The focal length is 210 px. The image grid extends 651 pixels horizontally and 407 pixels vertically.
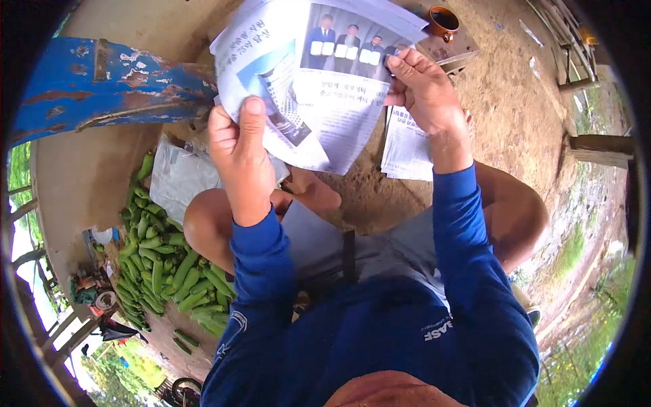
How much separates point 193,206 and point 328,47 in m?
0.33

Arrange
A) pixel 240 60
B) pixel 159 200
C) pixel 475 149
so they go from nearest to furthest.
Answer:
pixel 240 60 → pixel 475 149 → pixel 159 200

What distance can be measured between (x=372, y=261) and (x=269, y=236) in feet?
0.72

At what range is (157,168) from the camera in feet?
2.25

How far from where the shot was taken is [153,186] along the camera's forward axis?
71.3cm

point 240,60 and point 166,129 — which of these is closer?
point 240,60

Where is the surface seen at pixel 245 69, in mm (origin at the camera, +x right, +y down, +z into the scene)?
(-75, -130, 155)

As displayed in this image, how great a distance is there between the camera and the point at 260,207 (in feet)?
0.79

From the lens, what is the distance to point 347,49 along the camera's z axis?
0.660 feet

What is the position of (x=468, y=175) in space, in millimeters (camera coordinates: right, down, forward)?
(220, -49, 263)

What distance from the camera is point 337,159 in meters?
0.29

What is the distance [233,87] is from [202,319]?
3.956 ft

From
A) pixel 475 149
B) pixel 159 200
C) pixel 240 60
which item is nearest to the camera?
pixel 240 60

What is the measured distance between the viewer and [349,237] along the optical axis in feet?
1.44

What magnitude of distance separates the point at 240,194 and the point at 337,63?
198 mm

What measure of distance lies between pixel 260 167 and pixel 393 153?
22.33 inches

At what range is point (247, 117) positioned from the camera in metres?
0.18

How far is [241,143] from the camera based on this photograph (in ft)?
0.64

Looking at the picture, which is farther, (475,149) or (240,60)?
(475,149)

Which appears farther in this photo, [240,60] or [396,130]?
[396,130]

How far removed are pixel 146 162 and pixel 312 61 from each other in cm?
96.5

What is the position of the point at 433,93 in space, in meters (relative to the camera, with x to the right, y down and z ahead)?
(0.133, -0.141, 0.204)

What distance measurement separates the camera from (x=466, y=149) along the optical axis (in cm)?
23.8
